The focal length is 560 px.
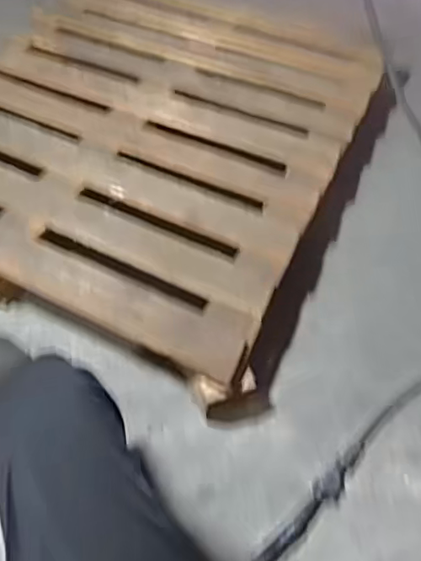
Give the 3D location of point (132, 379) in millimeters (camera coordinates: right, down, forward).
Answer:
(-148, 171, 1056)

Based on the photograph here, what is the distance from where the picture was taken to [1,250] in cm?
101.5

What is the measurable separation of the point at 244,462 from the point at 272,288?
30.2cm

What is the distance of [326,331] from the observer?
1199 mm

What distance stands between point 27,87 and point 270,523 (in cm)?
109.2

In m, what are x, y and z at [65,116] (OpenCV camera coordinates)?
(-0.361, -0.410, 1.309)

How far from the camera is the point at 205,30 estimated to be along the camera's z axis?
1648mm

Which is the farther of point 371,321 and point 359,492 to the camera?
point 371,321

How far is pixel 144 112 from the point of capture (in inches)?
53.40

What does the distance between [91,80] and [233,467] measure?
984 mm

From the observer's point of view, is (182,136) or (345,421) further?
(182,136)

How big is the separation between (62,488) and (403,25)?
257.6 cm

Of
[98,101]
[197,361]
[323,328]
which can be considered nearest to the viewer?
[197,361]

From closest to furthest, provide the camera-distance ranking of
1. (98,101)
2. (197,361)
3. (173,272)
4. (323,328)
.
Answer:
1. (197,361)
2. (173,272)
3. (323,328)
4. (98,101)

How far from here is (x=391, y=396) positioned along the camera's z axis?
44.70 inches

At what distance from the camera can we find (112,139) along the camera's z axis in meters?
1.27

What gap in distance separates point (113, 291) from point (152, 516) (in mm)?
554

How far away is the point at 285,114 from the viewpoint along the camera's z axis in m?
1.42

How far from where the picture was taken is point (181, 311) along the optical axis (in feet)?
3.42

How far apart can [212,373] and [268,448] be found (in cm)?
16.7

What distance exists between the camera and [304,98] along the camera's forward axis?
149.9 cm

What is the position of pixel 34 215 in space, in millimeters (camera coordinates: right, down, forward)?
(-361, -136, 1101)

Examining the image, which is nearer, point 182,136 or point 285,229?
point 285,229
